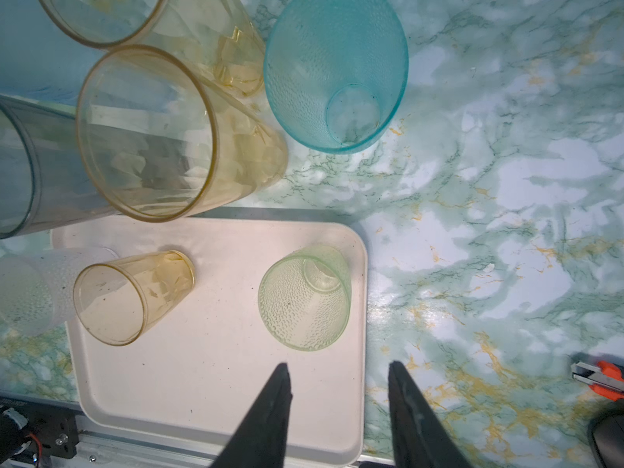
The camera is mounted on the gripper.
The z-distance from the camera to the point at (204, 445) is 14.5 inches.
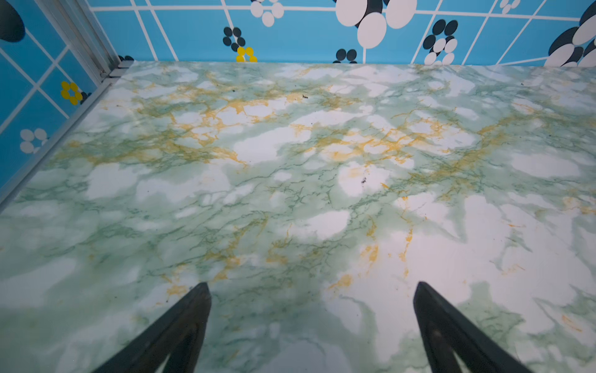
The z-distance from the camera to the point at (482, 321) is 5.8 inches.
